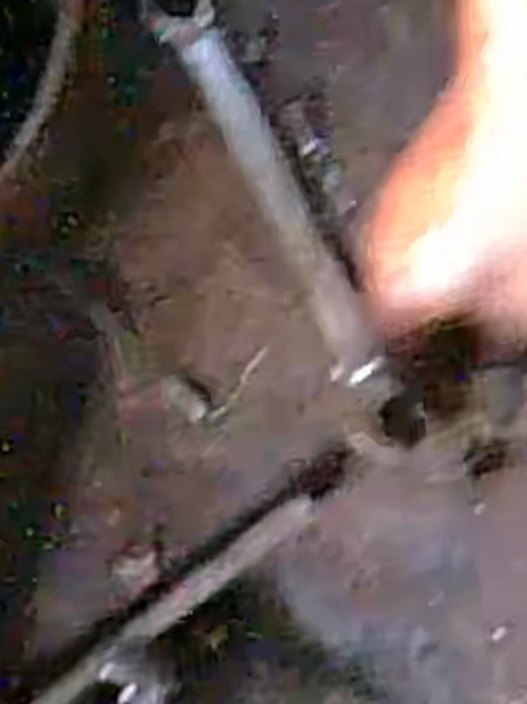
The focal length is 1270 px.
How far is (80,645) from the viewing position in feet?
2.195

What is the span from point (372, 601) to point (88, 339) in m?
0.208

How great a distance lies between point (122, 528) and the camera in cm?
68.1

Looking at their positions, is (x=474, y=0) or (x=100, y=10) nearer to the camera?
(x=474, y=0)

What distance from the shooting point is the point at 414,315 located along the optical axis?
39.7 cm

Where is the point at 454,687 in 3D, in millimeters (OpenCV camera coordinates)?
(99, 173, 661)

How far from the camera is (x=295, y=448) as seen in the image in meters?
0.685

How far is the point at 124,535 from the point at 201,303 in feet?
0.436

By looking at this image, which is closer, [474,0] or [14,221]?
[474,0]

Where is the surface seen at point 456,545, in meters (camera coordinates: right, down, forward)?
(0.103, 0.103, 0.677)

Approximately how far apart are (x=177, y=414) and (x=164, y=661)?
0.129 metres

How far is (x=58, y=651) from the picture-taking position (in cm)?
66.9

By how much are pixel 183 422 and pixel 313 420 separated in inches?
2.76

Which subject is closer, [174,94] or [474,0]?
[474,0]

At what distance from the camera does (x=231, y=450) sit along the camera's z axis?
688 millimetres

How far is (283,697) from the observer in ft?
2.162

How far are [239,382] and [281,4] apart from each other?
8.69 inches

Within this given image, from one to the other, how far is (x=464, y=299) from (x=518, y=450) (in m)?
0.308

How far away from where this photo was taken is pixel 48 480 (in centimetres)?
68.4

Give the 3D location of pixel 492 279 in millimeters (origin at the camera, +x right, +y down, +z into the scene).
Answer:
(69, -22, 383)

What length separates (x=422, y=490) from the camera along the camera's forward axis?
68.1 centimetres
